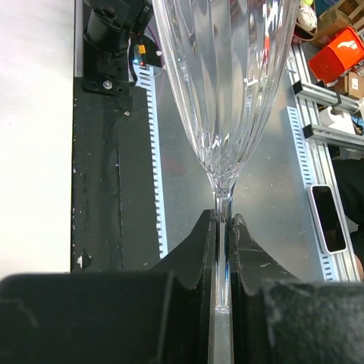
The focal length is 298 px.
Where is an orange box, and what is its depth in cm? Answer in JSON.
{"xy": [339, 51], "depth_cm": 243.5}
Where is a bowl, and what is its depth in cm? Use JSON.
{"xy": [224, 68], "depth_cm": 8.8}
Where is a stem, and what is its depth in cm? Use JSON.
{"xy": [221, 227], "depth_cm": 12.2}
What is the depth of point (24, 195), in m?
0.358
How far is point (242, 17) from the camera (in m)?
0.084
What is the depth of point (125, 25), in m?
0.395
